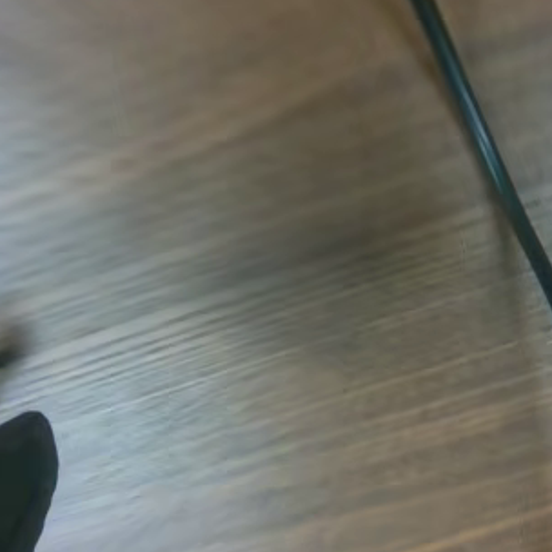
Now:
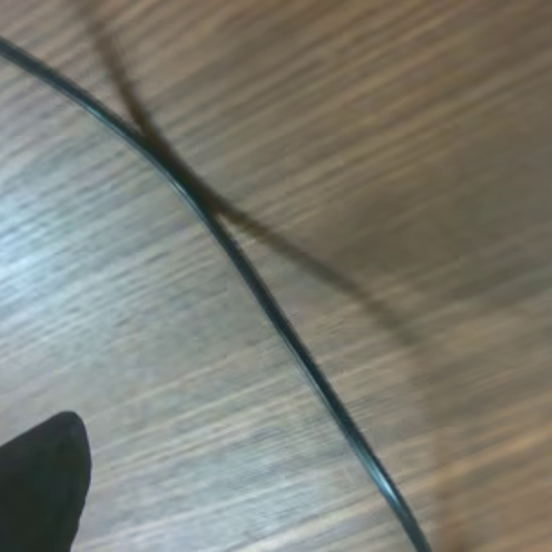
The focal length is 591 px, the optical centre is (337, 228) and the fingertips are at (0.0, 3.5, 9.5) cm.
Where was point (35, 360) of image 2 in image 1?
[251, 340]
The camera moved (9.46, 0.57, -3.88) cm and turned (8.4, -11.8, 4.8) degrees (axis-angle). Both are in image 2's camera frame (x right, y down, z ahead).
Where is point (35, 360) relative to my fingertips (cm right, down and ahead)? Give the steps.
Same point in image 1: (251, 340)
Lens distortion: small
Corrected for the turn = (251, 340) rotated by (-8.4, 11.8, -4.8) degrees = (386, 434)
Shift in x = 386 - 35 = 351 px
Pixels from centre = 386 - 337 = 49 px
Depth = (focal length * move right - pixels from centre * move ahead) / shift = (591 * 9.46 - 49 * (-3.88)) / 351 = (5590.86 - (-190.12)) / 351 = 5780.98 / 351 = 16.5 cm
Right of the camera = (x - centre x) * depth / focal length = (35 - 337) * 16.5 / 591 = -8.4 cm
Down from the camera = (y - centre y) * depth / focal length = (360 - 228) * 16.5 / 591 = 3.7 cm
From the fingertips = (right, down, depth) - fingertips = (-8.4, 3.7, 16.5) - (0.0, 3.5, 9.5) = (-8.4, 0.2, 7.0) cm
Between the fingers? no
